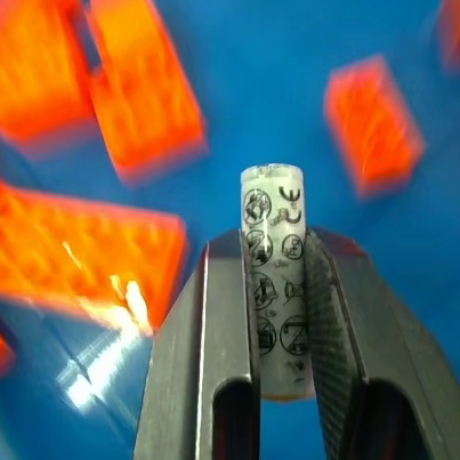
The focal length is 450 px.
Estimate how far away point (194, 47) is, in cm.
16.2
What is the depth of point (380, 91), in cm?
13.7
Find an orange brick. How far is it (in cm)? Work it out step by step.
Position in the image: (366, 112)
Edges: (337, 140), (408, 111)
Span in the image = sqrt((408 - 337)**2 + (140 - 111)**2) = 77 px
Real span ~ 2.3 cm
Distance from the camera = focal length * real span / span in the image = 450 * 2.3 / 77 = 13.4 cm
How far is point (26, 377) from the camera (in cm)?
13.4
